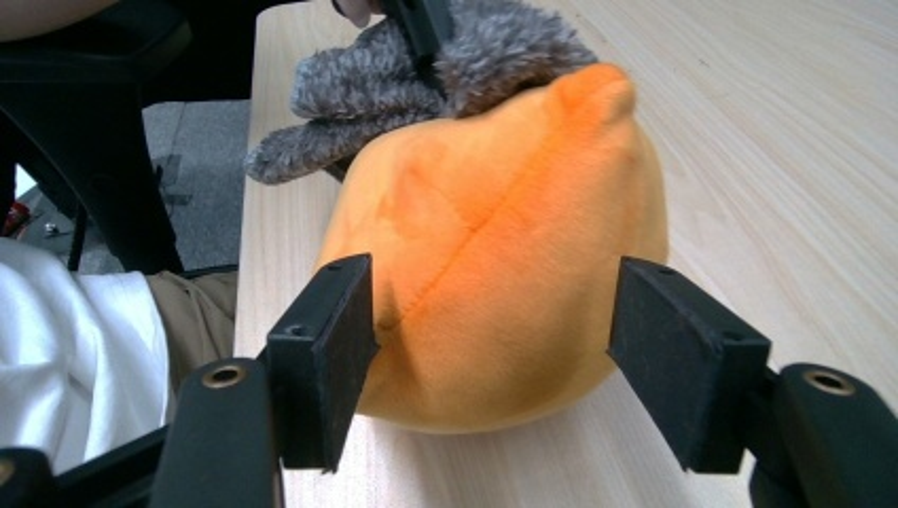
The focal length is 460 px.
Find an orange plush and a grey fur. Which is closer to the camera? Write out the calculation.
Orange plush: at (500, 202), depth ≈ 12.6 cm
Grey fur: at (363, 96), depth ≈ 16.4 cm
Compare the depths: 12.6 < 16.4
Closer to the camera: orange plush
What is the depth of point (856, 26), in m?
0.379
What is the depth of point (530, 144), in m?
0.127
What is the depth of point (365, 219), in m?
0.135
